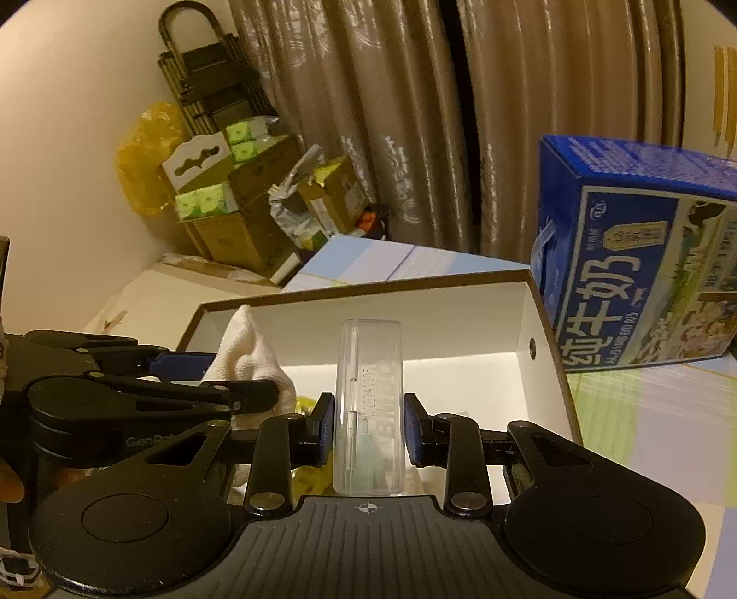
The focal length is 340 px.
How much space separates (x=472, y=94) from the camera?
104.3 centimetres

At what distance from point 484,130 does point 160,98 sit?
140.3 cm

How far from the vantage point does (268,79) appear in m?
1.391

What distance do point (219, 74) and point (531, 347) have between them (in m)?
1.806

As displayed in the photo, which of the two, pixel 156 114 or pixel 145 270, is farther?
pixel 145 270

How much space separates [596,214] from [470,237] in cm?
134.4

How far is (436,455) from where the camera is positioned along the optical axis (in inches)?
3.74

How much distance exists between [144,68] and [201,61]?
0.988 ft

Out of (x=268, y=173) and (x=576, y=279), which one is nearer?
(x=576, y=279)

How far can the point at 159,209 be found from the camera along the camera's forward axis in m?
1.210

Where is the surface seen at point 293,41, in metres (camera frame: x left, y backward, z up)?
(0.328, -1.146, 1.246)

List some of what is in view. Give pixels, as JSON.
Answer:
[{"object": "clear plastic case", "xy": [369, 396]}]

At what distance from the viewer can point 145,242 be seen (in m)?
1.350

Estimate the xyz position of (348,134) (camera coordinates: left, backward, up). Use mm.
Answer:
(82, -1370, 819)

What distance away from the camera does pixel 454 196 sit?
1.353 metres

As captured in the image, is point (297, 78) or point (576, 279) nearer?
point (576, 279)

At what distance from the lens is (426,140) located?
1.225 metres

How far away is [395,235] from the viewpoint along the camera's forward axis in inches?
64.10
